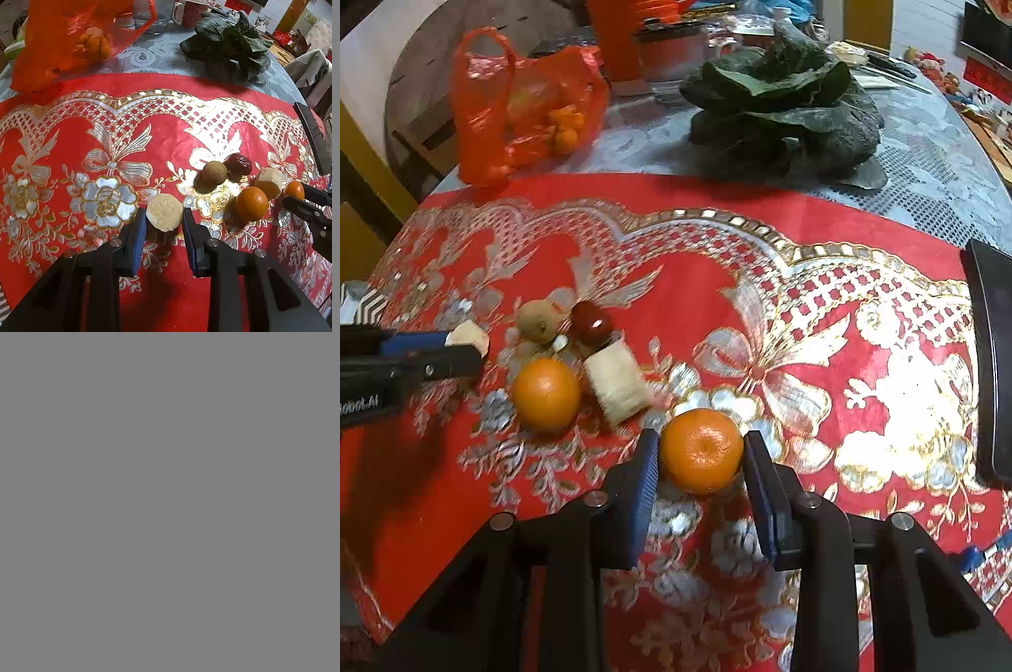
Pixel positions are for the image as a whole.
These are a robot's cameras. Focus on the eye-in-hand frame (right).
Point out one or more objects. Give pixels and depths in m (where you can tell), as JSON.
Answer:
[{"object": "orange plastic bag", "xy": [522, 113]}, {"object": "tangerine", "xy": [700, 447], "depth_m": 0.106}]

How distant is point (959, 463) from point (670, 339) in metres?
0.163

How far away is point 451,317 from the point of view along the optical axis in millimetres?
211

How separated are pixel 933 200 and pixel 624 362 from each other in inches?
10.50

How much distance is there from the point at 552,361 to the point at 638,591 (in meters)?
0.112

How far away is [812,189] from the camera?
198 millimetres

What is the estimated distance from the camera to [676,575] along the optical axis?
0.107 m

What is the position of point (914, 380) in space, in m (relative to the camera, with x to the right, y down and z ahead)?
(0.117, 0.020, 0.122)

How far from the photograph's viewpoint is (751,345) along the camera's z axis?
0.149 meters

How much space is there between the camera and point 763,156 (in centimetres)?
21.0

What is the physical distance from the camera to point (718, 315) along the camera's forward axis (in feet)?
0.527

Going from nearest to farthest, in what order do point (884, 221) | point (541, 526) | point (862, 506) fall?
point (541, 526) → point (862, 506) → point (884, 221)

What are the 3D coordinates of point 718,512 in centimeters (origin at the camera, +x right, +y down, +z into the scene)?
(1.7, 7.3, 11.7)

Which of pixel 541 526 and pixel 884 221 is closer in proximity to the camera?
pixel 541 526

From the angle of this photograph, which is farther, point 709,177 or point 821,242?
point 709,177

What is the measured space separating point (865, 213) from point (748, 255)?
94mm

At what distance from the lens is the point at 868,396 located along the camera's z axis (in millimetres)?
125

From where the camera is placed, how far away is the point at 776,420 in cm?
13.0
